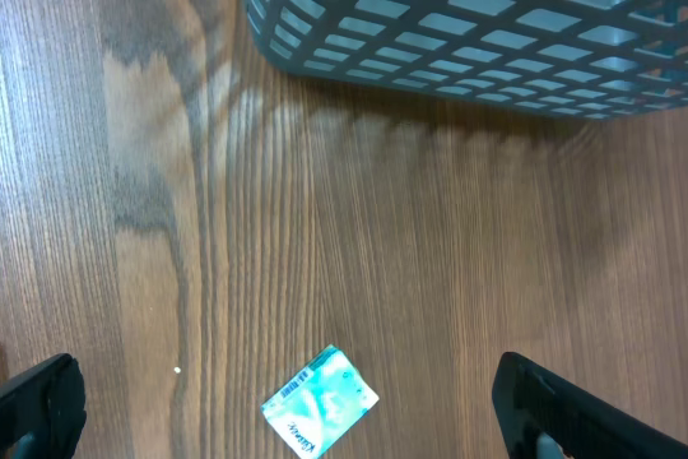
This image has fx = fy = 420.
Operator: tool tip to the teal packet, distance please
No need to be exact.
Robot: 23 cm
